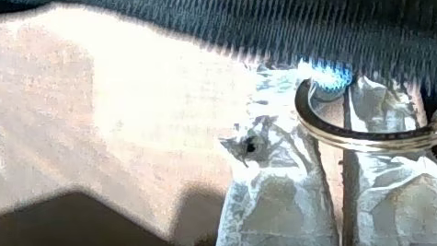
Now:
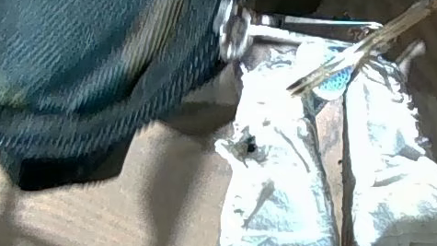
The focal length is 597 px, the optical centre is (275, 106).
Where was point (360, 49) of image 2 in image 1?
moved
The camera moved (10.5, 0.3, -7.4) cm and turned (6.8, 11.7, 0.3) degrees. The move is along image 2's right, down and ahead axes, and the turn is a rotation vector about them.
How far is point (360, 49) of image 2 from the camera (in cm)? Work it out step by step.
Match in image 1: it moved, so can't triangulate
Depth ≈ 10.5 cm
